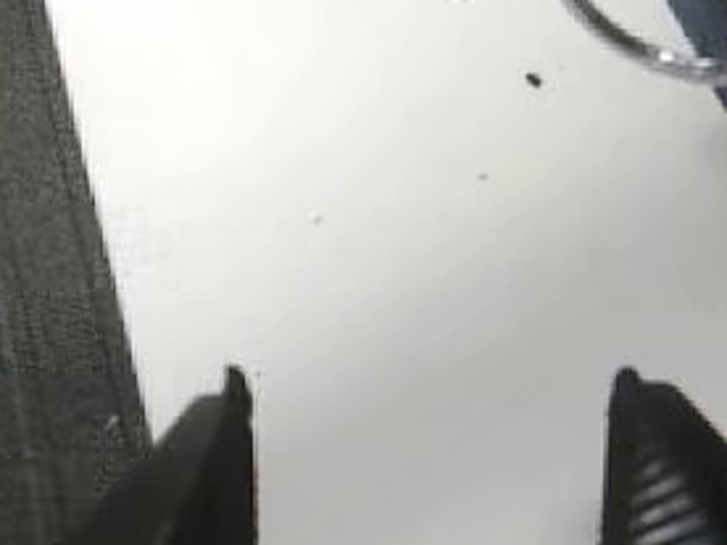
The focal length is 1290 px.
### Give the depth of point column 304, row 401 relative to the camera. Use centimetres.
21.8

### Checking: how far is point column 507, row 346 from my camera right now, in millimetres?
208

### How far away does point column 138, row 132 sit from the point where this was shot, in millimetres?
254

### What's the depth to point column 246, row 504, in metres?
0.114

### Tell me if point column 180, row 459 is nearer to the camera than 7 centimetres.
nope

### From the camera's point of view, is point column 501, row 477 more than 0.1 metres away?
yep

